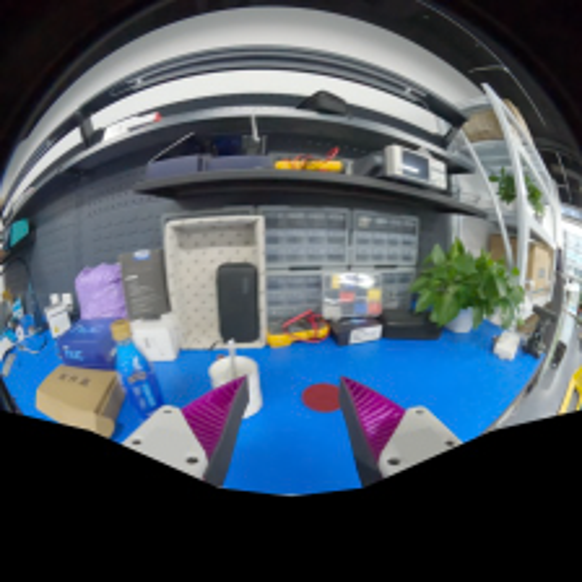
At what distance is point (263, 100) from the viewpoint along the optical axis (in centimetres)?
62.2

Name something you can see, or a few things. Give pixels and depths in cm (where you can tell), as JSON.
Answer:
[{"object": "blue tabletop", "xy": [287, 448], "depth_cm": 29.9}, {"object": "cardboard box", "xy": [79, 398]}, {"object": "cabinet", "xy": [305, 237], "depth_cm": 66.1}, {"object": "purple bag", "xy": [100, 292], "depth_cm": 49.8}, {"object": "clear bottle", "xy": [139, 378]}, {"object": "red round coaster", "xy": [320, 398], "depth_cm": 41.7}]

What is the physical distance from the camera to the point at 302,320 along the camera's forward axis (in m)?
0.678

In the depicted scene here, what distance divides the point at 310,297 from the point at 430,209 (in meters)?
0.652

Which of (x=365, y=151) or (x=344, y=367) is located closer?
(x=344, y=367)

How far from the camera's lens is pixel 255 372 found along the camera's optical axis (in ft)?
1.207

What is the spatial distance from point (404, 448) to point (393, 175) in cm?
59.3

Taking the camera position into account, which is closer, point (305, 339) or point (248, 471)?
point (248, 471)

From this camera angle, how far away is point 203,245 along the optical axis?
59.1 centimetres

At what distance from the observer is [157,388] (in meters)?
0.257

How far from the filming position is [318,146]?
715mm

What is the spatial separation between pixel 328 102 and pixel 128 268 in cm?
74.3

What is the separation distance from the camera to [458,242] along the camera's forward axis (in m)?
0.620

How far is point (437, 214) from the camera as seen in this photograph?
0.877m

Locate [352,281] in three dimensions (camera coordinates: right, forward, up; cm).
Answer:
(18.0, 67.2, 2.4)

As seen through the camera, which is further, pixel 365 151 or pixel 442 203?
pixel 365 151

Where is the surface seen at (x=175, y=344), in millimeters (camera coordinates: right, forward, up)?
(-318, 546, -148)

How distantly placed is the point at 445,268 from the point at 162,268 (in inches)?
32.67
